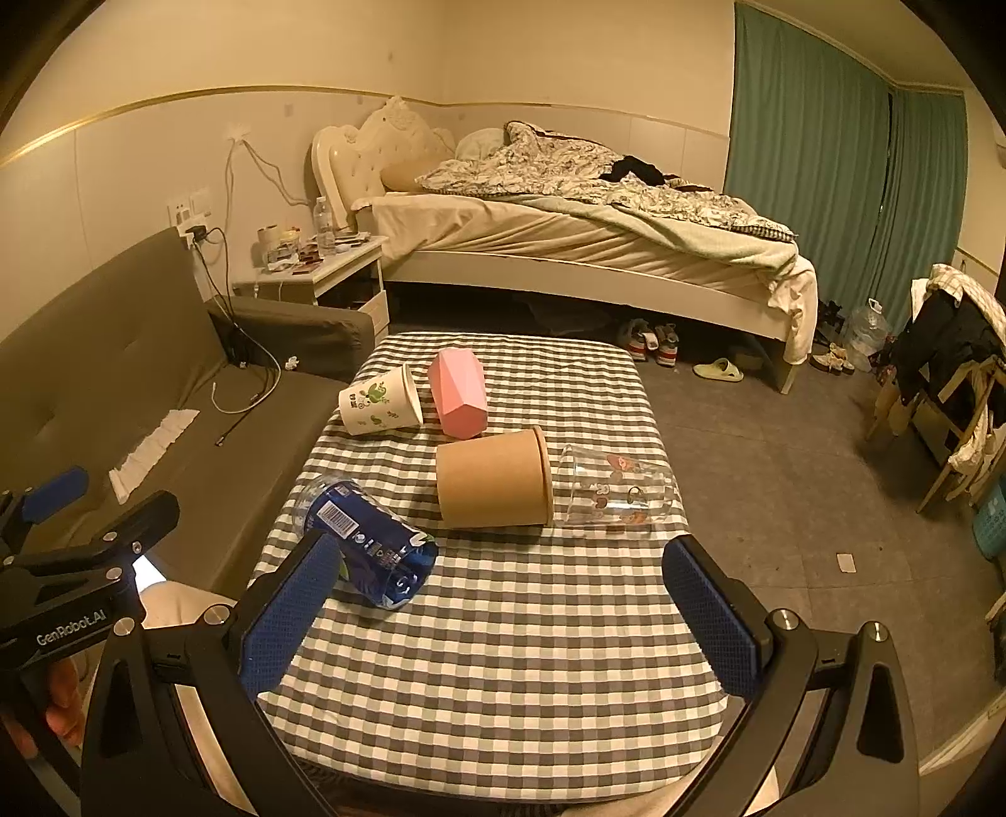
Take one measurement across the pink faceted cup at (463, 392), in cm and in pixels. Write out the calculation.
Real size ≈ 5.6 cm
Edge pixels: (433, 397), (485, 390)
Size in the image = √((485 − 433)² + (397 − 390)²) = 52 px
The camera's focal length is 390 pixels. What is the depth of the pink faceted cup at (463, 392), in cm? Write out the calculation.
Depth = focal length × real size / size in the image = 390 × 5.6 / 52 = 42.0 cm
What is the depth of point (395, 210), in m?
1.35
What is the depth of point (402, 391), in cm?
38.5
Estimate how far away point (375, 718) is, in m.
0.20
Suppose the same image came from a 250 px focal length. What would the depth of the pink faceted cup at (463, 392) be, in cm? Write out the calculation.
Depth = focal length × real size / size in the image = 250 × 5.6 / 52 = 26.9 cm
